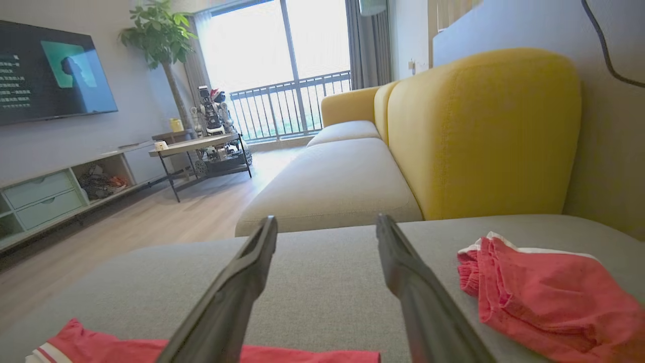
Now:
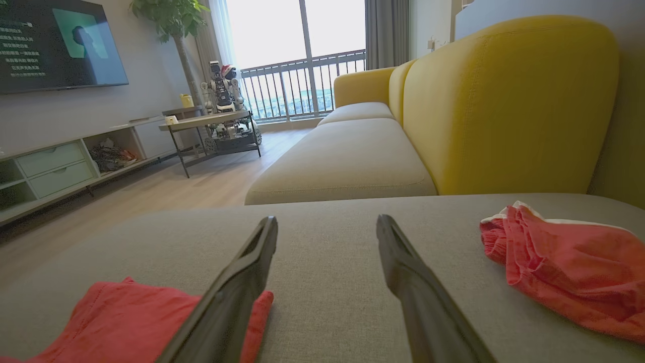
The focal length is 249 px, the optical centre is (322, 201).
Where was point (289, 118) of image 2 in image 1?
[279, 137]
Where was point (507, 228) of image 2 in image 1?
[480, 262]
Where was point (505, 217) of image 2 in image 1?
[479, 248]
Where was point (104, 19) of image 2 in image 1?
[92, 49]
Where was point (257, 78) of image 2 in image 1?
[246, 100]
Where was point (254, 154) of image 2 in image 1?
[244, 175]
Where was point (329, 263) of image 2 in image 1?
[316, 302]
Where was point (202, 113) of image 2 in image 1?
[192, 136]
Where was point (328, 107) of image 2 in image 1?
[317, 125]
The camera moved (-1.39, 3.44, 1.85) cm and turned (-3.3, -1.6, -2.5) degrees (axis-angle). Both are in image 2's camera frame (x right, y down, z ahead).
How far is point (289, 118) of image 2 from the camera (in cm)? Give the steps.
In image 1: (279, 137)
Lens distortion: small
Corrected for the turn = (279, 137) rotated by (3.3, 1.6, 2.5) degrees = (289, 120)
Disparity in y = 120 - 118 = 2 px, too small to triangulate
Estimated depth ≈ 420.0 cm
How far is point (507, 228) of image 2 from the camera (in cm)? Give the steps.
In image 1: (480, 262)
Lens distortion: small
Corrected for the turn = (480, 262) rotated by (3.3, 1.6, 2.5) degrees = (485, 255)
Disparity in y = 255 - 228 = 27 px
Pixels from centre = 255 - 201 = 54 px
Depth = (focal length · move down - pixels from centre · move ahead) / disparity = (249 · 3.44 - 54 · 1.85) / 27 = (856.56 - 99.9) / 27 = 756.66 / 27 = 28.0 cm
